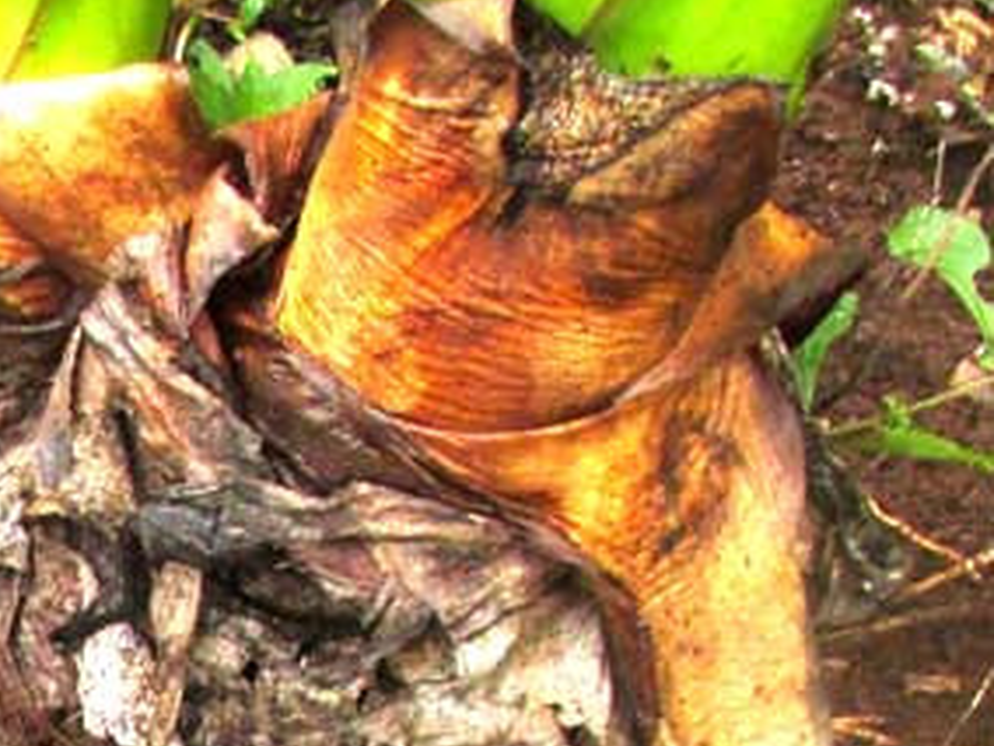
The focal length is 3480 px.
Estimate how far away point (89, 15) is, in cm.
135.9
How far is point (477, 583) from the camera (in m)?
1.300
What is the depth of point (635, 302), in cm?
121.4
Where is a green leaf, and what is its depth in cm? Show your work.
Location: (250, 85)
Opposite edges: (194, 85), (327, 82)
Size in the image = √((327 − 194)² + (85 − 82)²) = 133 px
Real size ≈ 5.5 cm
Depth = focal length × real size ÷ size in the image = 3480 × 5.5 ÷ 133 = 143.9 cm
